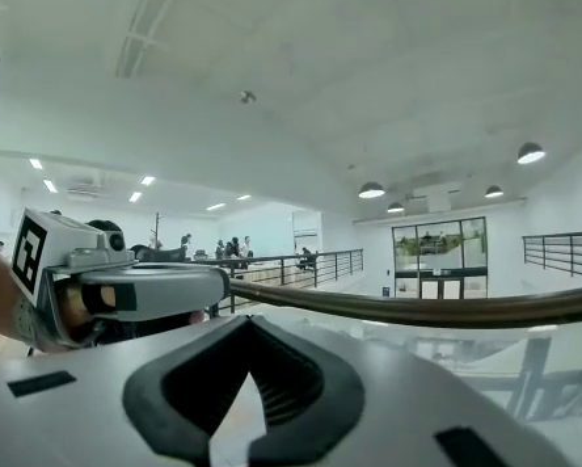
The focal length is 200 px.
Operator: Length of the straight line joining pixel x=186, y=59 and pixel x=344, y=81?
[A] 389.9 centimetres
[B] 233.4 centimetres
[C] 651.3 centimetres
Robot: B
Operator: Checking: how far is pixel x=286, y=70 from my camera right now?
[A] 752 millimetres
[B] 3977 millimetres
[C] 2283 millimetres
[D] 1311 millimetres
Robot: C
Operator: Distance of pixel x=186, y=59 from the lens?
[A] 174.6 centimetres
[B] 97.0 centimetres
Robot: A
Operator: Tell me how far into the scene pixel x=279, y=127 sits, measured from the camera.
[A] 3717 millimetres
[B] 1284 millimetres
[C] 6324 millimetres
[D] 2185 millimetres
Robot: A
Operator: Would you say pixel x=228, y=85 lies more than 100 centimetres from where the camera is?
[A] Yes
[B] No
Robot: A
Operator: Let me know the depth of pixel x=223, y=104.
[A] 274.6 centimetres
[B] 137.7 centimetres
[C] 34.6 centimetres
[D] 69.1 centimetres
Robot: A
